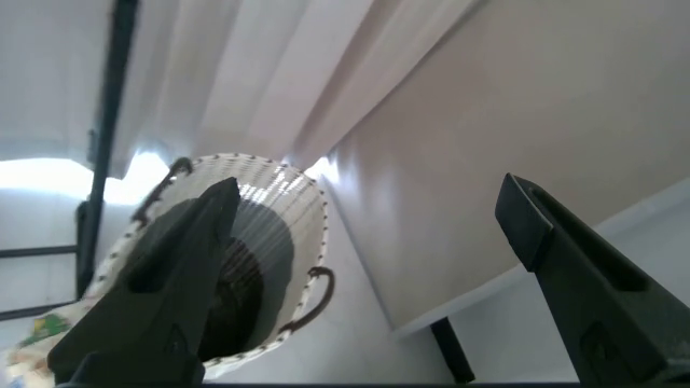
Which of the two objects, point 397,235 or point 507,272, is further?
point 397,235

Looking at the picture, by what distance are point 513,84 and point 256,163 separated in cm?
80.0

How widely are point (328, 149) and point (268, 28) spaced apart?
0.623 m

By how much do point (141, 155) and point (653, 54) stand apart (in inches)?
52.53

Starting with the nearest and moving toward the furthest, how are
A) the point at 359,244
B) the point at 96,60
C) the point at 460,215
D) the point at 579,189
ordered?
the point at 96,60, the point at 579,189, the point at 460,215, the point at 359,244

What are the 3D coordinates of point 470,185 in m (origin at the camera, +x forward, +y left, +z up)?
(1.121, -0.413, 0.017)

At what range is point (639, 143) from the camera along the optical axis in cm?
83.1

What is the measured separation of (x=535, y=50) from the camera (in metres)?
0.999

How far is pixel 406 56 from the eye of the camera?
43.19 inches

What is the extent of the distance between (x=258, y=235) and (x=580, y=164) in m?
0.874

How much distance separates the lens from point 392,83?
1224 millimetres

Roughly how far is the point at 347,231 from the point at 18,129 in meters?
1.053

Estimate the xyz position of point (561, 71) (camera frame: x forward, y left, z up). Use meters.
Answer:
(0.952, -0.603, 0.330)

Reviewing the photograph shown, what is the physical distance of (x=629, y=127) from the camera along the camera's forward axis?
0.847 m

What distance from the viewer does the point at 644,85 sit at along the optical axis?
83.0 cm

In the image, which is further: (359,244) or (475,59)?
(359,244)

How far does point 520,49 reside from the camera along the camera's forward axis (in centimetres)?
102.7

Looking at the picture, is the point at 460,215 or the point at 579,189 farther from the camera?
the point at 460,215

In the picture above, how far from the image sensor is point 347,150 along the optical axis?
1.507 m

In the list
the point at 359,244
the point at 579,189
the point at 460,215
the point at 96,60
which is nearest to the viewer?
the point at 96,60

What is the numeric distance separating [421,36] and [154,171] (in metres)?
0.896

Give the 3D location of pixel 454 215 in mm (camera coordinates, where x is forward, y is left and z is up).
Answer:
(1150, -370, -78)

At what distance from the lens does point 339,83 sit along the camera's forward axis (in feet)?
3.423
